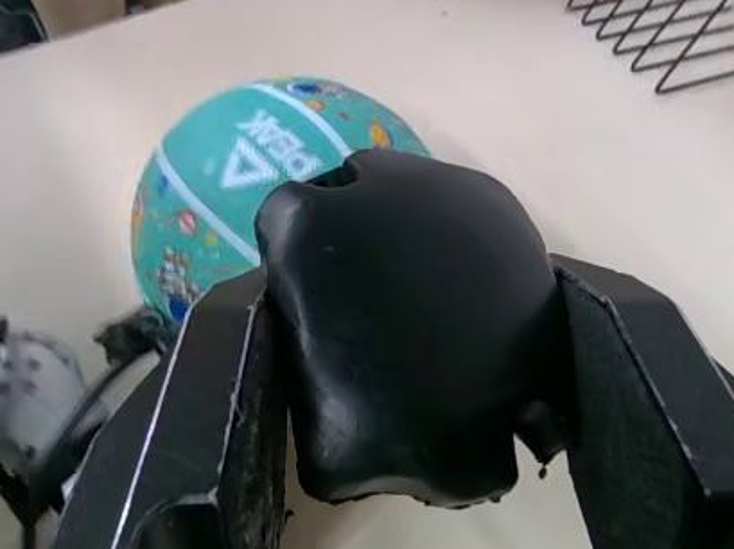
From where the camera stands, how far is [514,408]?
0.080 metres

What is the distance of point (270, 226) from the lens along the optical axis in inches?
3.43

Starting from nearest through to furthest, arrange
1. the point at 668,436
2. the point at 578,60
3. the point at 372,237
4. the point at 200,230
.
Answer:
the point at 668,436
the point at 372,237
the point at 200,230
the point at 578,60

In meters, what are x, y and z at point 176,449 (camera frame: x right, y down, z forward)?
(-0.017, 0.015, 0.061)

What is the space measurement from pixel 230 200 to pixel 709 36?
498 millimetres

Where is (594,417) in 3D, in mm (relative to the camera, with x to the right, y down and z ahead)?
(25, 15, 78)

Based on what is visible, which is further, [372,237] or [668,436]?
[372,237]

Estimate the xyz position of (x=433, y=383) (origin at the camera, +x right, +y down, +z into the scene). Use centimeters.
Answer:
(0.7, 1.2, 7.8)

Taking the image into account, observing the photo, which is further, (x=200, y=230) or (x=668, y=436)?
(x=200, y=230)

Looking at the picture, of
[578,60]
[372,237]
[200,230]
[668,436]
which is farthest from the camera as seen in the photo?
[578,60]

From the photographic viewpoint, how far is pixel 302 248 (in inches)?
3.23

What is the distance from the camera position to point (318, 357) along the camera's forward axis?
0.252ft

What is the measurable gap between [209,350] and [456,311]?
2.8cm

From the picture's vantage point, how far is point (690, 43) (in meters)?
0.584

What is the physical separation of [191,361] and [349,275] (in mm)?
21

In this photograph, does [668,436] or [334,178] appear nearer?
[668,436]

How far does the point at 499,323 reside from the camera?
0.266 ft

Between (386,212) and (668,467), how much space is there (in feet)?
0.136

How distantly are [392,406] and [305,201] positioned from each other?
27 millimetres

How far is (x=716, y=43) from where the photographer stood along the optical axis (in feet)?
1.973

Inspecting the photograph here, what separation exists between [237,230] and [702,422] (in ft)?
0.889

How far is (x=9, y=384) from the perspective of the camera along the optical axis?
332 mm

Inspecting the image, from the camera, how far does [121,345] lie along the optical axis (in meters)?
0.328
